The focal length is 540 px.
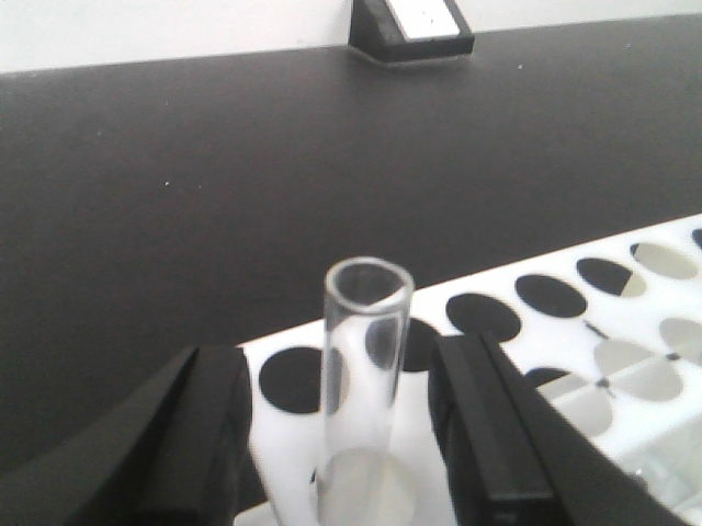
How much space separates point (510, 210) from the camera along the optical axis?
411 millimetres

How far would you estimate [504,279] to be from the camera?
0.610 feet

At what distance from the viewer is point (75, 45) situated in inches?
22.69

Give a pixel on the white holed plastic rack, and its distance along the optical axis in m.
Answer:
(521, 349), 0.160 m

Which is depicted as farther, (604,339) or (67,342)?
(67,342)

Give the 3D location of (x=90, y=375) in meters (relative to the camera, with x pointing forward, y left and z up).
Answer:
(0.258, 0.117, -0.064)

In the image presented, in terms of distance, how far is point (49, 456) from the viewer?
74mm

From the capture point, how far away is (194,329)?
0.288 metres

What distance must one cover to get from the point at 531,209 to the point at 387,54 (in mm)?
347

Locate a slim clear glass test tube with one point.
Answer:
(368,330)

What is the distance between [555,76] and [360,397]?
68.5cm

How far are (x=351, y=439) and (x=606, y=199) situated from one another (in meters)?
0.394

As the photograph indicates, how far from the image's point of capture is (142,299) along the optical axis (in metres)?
0.303

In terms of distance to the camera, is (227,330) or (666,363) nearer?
(666,363)

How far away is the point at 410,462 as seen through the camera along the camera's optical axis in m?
0.128

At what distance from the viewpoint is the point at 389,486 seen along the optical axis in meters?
0.123

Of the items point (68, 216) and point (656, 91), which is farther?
point (656, 91)

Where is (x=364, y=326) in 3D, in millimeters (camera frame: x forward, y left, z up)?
(93, -4, -15)

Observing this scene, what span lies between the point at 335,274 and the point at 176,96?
0.495m
